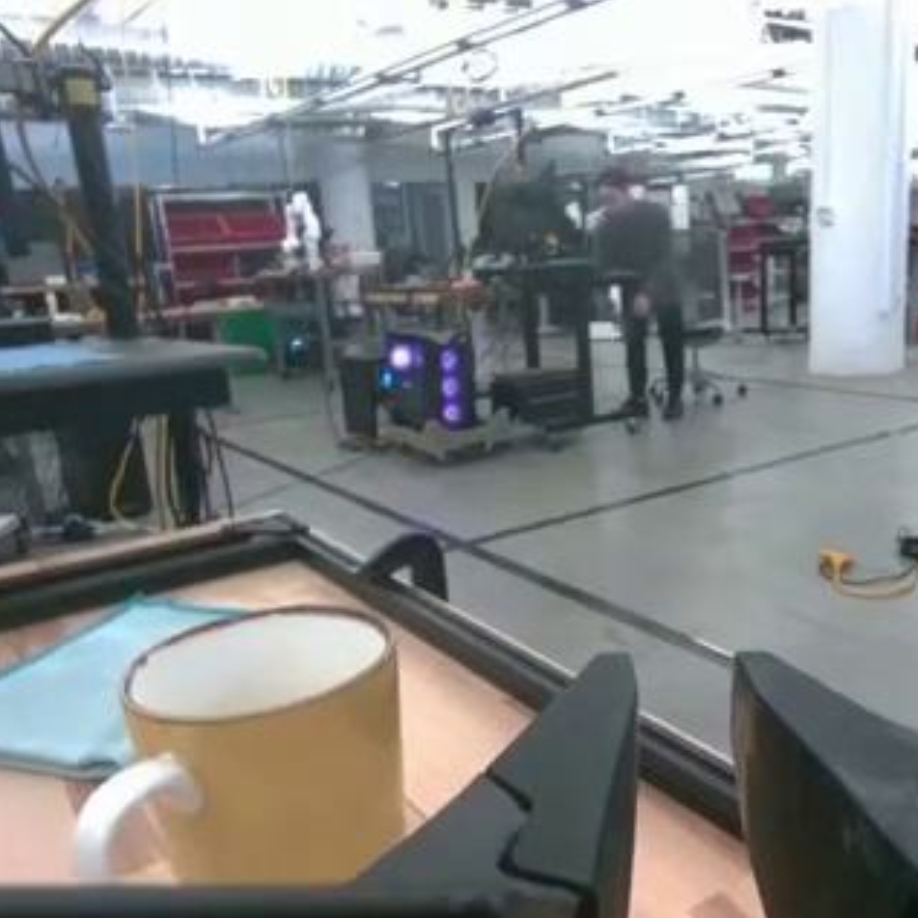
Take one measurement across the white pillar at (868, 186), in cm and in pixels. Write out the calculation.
Physical size ≈ 50.4 cm
Endpoints: (811, 185), (907, 187)
Size in pixels = √((907 − 811)² + (187 − 185)²) = 96 px
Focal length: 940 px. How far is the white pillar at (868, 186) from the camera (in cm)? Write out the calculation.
Depth = focal length × physical size / size in pixels = 940 × 50.4 / 96 = 493.5 cm
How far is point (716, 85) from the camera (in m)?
5.663
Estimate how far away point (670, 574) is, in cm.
307.9
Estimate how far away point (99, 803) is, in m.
0.277
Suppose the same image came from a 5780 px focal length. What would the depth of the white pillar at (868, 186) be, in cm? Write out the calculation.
Depth = focal length × physical size / size in pixels = 5780 × 50.4 / 96 = 3034.5 cm
